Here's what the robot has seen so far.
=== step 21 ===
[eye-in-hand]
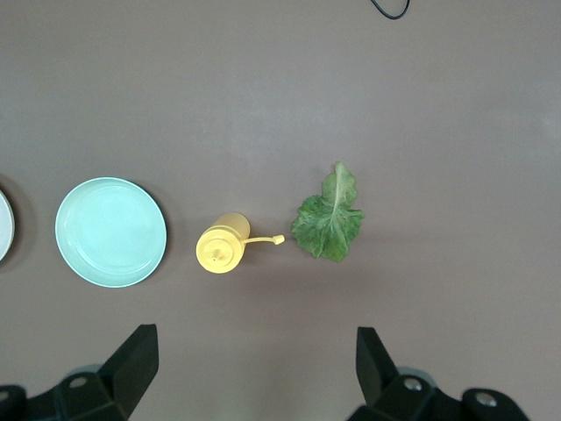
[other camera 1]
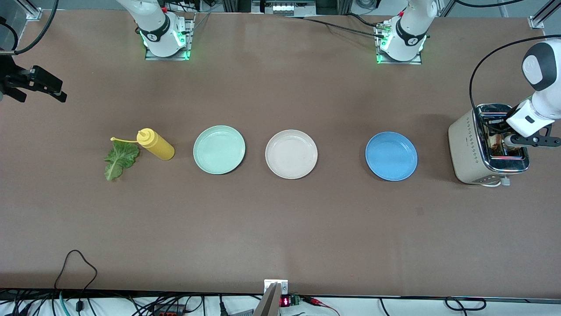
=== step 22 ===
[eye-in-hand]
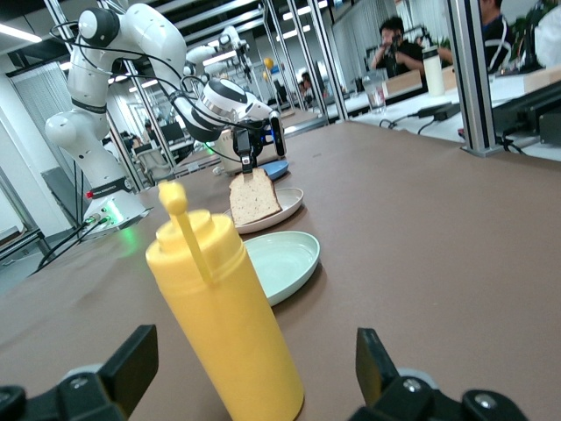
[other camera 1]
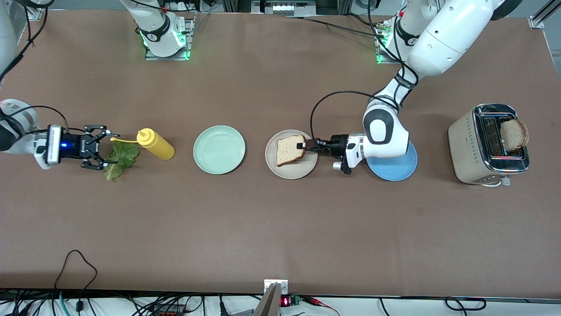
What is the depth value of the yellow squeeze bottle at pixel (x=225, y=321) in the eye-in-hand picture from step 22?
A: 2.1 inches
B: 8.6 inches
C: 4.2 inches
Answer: B: 8.6 inches
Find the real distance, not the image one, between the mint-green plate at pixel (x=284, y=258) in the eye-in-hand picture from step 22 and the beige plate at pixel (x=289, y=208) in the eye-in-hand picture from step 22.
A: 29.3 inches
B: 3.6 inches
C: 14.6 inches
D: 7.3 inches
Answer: D: 7.3 inches
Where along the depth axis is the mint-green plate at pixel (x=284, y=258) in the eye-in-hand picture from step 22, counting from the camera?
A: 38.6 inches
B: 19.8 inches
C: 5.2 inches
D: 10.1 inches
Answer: B: 19.8 inches
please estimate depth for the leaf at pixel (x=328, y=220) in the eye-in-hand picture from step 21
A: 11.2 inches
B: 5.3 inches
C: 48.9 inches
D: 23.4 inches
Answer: D: 23.4 inches
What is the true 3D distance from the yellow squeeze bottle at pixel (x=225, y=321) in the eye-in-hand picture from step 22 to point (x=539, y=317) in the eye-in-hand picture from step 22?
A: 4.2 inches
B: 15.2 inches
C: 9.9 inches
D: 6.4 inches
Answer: C: 9.9 inches
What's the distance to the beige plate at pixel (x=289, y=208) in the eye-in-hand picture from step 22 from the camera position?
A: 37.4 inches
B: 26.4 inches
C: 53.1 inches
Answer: B: 26.4 inches
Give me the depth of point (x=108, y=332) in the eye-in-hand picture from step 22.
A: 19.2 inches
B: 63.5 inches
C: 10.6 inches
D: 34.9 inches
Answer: A: 19.2 inches
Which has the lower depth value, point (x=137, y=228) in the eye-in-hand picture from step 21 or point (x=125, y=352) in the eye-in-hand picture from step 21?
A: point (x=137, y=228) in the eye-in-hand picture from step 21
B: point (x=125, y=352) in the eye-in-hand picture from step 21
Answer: B: point (x=125, y=352) in the eye-in-hand picture from step 21
